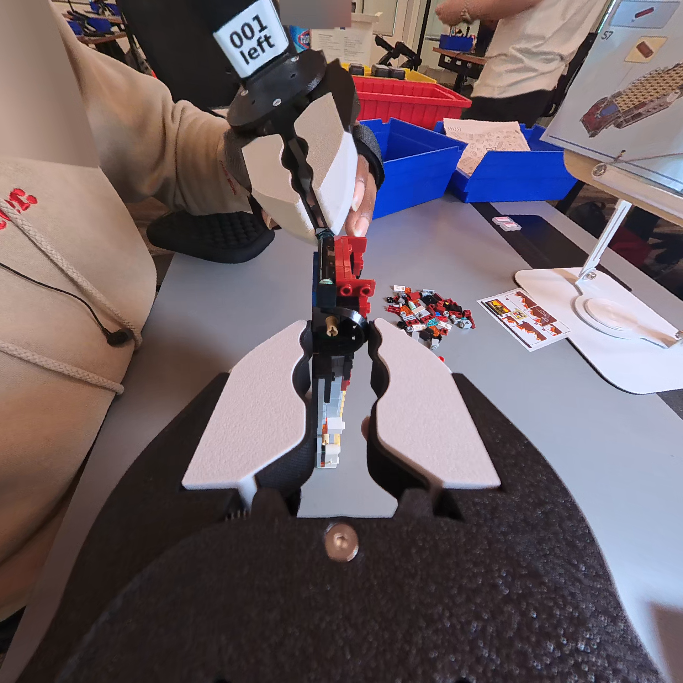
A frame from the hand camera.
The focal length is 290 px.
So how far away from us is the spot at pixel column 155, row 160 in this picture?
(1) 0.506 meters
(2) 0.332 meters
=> 2
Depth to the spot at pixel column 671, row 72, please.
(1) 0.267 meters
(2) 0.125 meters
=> 1
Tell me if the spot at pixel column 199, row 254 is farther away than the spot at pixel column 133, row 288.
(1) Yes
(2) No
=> 1
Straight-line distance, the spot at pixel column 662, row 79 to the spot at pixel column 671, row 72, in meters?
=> 0.006 meters
